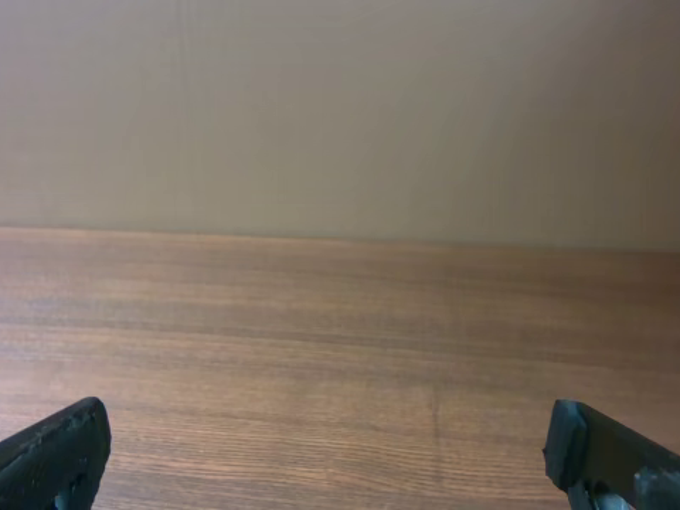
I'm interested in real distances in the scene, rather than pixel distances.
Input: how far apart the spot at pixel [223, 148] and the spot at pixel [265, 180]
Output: about 68 mm
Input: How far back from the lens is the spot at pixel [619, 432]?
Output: about 77 mm
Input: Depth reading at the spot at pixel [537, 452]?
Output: about 317 mm
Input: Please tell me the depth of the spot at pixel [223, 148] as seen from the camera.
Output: about 593 mm
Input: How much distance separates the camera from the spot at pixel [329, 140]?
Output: about 582 mm
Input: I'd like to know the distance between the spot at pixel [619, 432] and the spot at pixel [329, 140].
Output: about 537 mm
